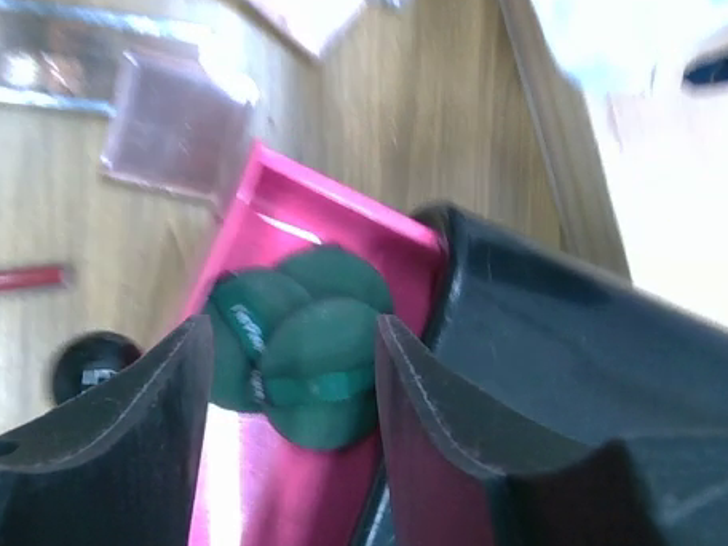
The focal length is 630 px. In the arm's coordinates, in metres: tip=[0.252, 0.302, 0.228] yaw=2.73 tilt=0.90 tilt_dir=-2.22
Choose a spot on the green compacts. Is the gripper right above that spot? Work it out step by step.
Green compacts: pixel (307, 342)
Spot straight below the gripper: (246, 307)
Error right in the picture ≈ 0.019 m
Error up in the picture ≈ -0.013 m
Picture right, in the arm's axes = (cos(yaw), sin(yaw)) = (cos(2.73), sin(2.73)) = (-0.916, 0.400)
Picture up, in the arm's axes = (-sin(yaw), cos(yaw)) = (-0.400, -0.916)
Move = error right · picture right + error up · picture up = 0.019 · (-0.916, 0.400) + (-0.013) · (-0.400, -0.916) = (-0.012, 0.020) m
Goal = tip + move = (0.252, 0.302) + (-0.012, 0.020) = (0.240, 0.322) m
Length of the move = √((-0.012)² + 0.020²) = 0.023 m
Lined up (within 0.02 m)? 0.023 ≥ 0.02, so no
